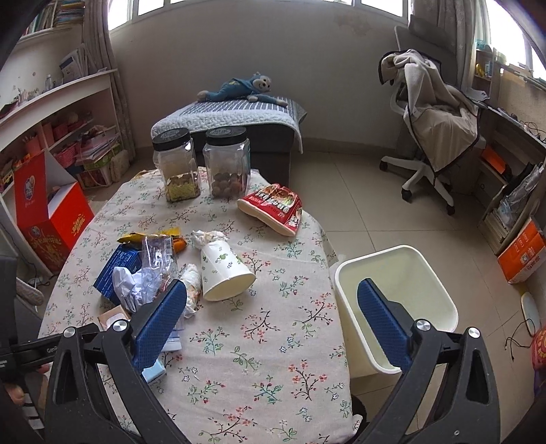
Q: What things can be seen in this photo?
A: There are two jars with dark lids, several packets and wrappers, a white tub, an office chair with a cloth over it, shelves and a plush toy.
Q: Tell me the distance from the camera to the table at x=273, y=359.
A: 9.6 in
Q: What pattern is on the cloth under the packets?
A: A small floral print
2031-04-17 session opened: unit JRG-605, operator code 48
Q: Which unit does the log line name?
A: JRG-605
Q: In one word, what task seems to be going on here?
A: Tidying
